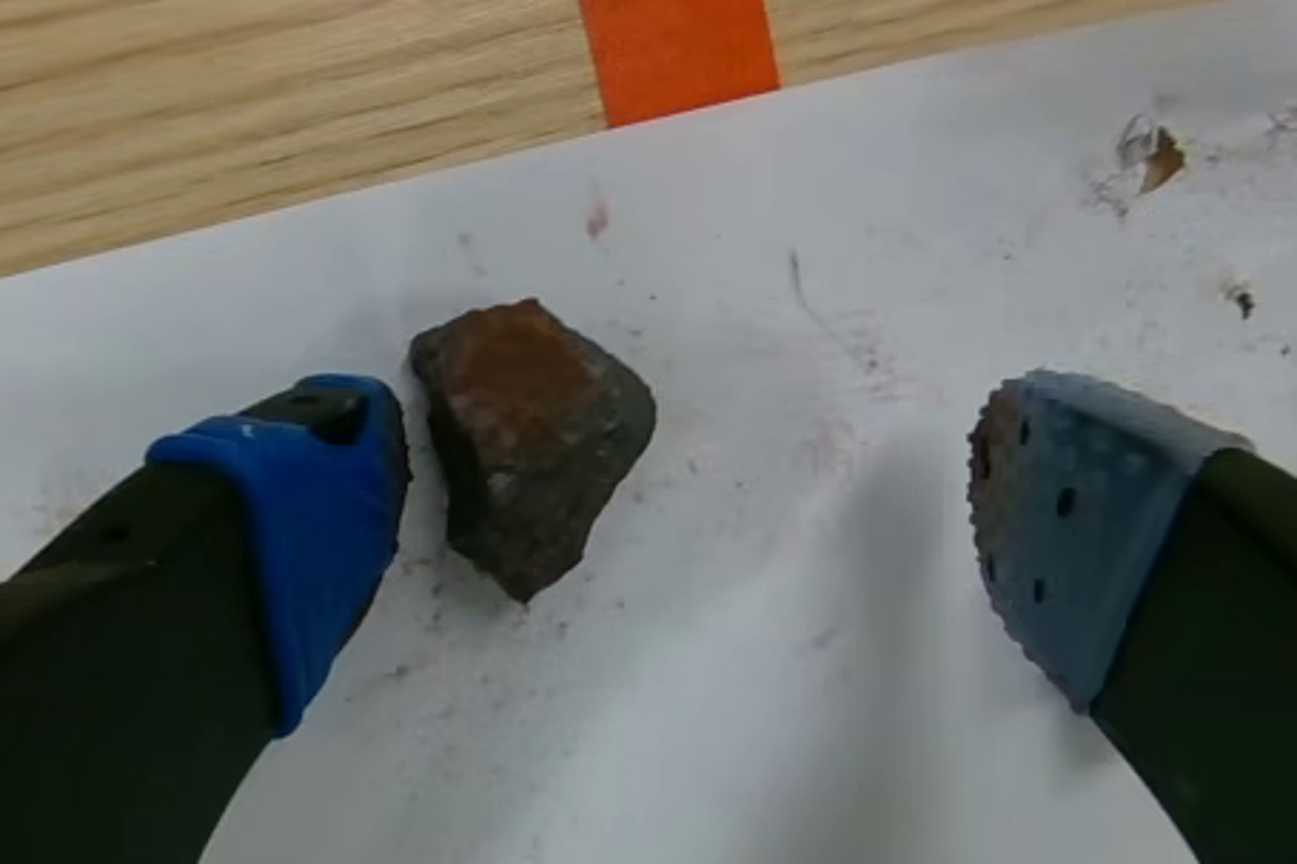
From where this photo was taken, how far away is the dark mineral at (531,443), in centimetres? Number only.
11

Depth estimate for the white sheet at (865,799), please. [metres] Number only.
0.14

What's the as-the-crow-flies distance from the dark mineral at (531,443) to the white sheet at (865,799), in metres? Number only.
0.07

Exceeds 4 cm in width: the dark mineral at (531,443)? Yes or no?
No

